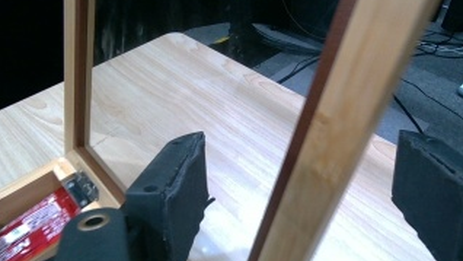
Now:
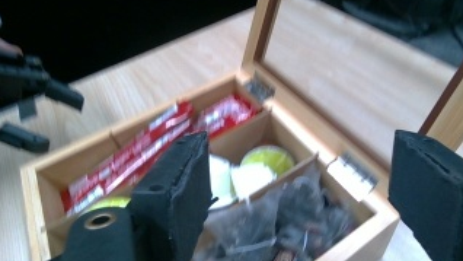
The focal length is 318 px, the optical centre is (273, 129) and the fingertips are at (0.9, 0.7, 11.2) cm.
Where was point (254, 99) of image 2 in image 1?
[76, 203]
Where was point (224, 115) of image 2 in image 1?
[35, 229]
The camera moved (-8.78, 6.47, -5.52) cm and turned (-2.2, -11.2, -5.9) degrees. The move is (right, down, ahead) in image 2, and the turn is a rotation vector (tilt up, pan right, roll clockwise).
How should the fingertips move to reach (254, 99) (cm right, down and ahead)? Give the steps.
Same point in image 1: (76, 203)
Lens distortion: small
With the camera's turn undone = (76, 203) rotated by (2.2, 11.2, 5.9) degrees = (149, 168)
Parallax in x = 149 − 254 = -105 px
Pixels from centre = 149 − 273 = -124 px
Depth = (focal length × move right − pixels from centre × move ahead) / parallax = (318 × (-8.78) − (-124) × (-5.52)) / (-105) = (-2792.04 − 684.48) / (-105) = -3476.52 / (-105) = 33.1 cm
Right of the camera = (x − centre x) × depth / focal length = (254 − 273) × 33.1 / 318 = -2.0 cm
Down from the camera = (y − centre y) × depth / focal length = (99 − 129) × 33.1 / 318 = -3.1 cm
Offset = (right, down, depth) − fingertips = (-2.0, -3.1, 33.1) − (0.9, 0.7, 11.2) = (-2.9, -3.8, 21.9) cm
Between the fingers? no
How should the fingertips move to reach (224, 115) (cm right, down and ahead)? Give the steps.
Same point in image 1: (35, 229)
Lens distortion: small
With the camera's turn undone = (35, 229) rotated by (2.2, 11.2, 5.9) degrees = (115, 186)
Parallax in x = 115 − 224 = -109 px
Pixels from centre = 115 − 273 = -158 px
Depth = (focal length × move right − pixels from centre × move ahead) / parallax = (318 × (-8.78) − (-158) × (-5.52)) / (-109) = (-2792.04 − 872.16) / (-109) = -3664.2 / (-109) = 33.6 cm
Right of the camera = (x − centre x) × depth / focal length = (224 − 273) × 33.6 / 318 = -5.2 cm
Down from the camera = (y − centre y) × depth / focal length = (115 − 129) × 33.6 / 318 = -1.5 cm
Offset = (right, down, depth) − fingertips = (-5.2, -1.5, 33.6) − (0.9, 0.7, 11.2) = (-6.1, -2.2, 22.4) cm
Between the fingers? no
